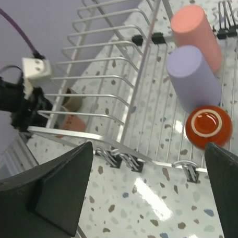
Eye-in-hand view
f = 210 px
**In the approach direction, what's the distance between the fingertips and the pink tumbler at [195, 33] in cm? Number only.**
25.8

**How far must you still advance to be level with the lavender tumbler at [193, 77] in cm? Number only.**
17.6

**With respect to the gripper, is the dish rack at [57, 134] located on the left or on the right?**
left

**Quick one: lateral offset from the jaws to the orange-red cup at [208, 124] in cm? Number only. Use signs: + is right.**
+10.0

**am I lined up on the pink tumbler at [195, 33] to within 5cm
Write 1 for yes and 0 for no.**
0

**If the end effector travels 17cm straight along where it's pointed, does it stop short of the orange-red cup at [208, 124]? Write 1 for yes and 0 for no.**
0

